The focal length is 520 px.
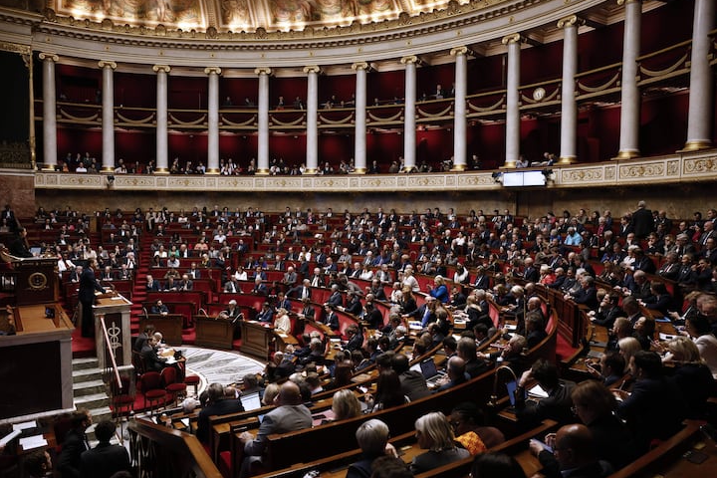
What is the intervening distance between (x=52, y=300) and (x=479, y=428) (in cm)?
1052

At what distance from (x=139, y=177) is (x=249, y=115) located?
22.3ft

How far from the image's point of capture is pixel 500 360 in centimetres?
639

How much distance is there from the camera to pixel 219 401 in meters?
5.73

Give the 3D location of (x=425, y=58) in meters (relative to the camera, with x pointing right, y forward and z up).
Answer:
(3.37, 26.09, 9.07)

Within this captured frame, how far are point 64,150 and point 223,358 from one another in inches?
858

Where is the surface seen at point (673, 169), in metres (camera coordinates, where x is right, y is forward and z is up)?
(9.22, 15.33, 2.02)

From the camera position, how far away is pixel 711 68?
14.8 m

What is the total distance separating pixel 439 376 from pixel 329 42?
2362 centimetres

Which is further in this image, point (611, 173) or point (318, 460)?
point (611, 173)

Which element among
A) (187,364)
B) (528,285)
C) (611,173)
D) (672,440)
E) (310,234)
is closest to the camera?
(672,440)

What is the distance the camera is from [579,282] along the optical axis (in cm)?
992

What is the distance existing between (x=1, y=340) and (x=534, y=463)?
8218 millimetres

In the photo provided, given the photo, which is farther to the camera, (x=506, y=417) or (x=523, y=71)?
(x=523, y=71)

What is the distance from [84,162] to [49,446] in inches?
899

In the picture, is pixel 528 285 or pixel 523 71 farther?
pixel 523 71

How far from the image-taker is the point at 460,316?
996 cm

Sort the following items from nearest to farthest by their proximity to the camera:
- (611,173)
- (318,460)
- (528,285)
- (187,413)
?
(318,460)
(187,413)
(528,285)
(611,173)

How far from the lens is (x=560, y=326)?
9349 mm

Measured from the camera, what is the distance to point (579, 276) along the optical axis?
32.1ft

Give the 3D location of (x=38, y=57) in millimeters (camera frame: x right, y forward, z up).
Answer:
(-15591, 24976, 8847)

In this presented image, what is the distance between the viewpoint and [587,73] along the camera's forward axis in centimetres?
1920

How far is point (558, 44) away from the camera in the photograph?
23421 millimetres
